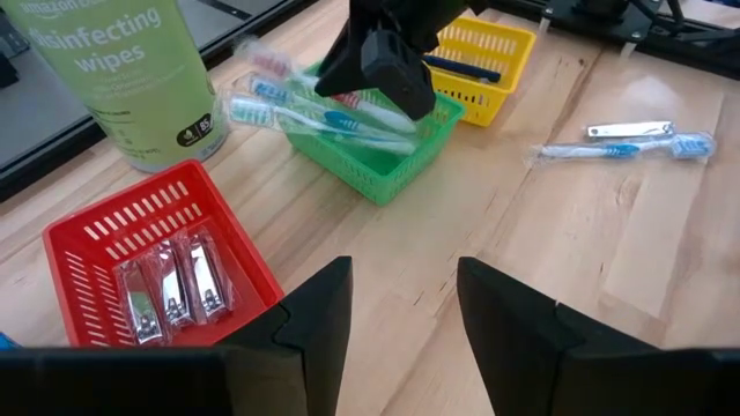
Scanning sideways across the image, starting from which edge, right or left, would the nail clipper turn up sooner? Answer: Right
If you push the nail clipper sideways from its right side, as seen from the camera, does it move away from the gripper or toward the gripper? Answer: Toward the gripper
